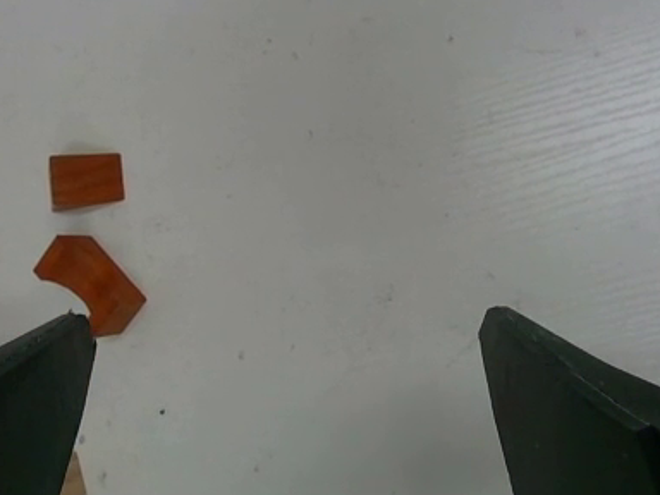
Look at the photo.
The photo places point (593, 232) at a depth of 316 mm.
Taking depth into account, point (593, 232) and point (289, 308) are 160 mm apart.
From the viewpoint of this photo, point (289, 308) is 373 mm away.
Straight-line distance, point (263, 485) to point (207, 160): 187 mm.
